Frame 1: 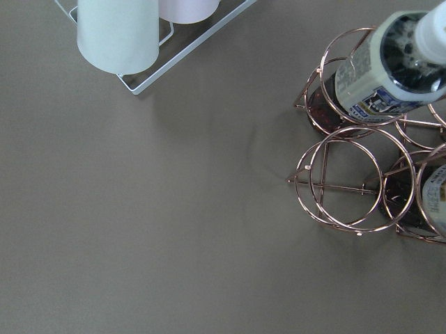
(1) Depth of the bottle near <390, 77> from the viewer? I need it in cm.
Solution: 19.7
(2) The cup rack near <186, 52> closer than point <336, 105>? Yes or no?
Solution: No.
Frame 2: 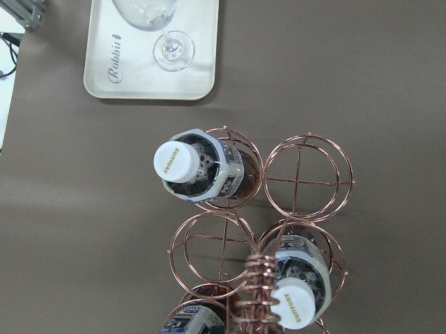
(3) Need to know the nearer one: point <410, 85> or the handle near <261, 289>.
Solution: handle near <261, 289>
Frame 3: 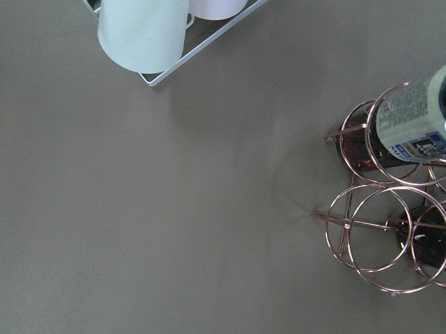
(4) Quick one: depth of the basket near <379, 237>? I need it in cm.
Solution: 37.5
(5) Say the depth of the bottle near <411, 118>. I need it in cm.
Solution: 21.4
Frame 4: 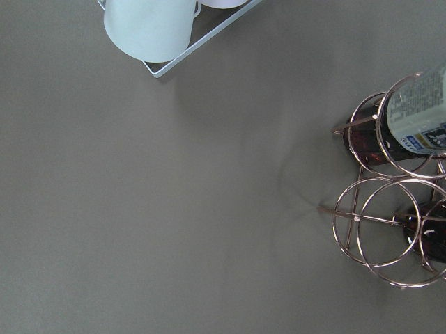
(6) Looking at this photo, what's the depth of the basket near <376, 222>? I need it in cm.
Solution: 37.1
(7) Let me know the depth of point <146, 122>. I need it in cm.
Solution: 36.9
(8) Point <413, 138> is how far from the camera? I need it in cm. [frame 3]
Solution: 21.7
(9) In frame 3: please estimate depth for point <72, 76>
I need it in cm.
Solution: 37.3
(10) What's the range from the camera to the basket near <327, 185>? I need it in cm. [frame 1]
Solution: 36.8
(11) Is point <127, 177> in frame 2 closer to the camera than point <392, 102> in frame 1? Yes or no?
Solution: No.
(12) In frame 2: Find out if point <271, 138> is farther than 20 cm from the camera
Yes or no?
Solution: Yes.
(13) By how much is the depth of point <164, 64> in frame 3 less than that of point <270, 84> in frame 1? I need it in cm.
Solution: 9.3
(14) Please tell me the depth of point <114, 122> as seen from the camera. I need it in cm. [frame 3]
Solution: 37.3
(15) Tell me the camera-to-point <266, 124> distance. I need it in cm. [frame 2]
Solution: 51.4
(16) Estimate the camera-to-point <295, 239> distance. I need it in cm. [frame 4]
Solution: 37.0
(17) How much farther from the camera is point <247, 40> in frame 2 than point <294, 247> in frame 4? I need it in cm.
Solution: 16.4
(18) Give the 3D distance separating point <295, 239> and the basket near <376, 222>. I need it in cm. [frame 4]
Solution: 9.6
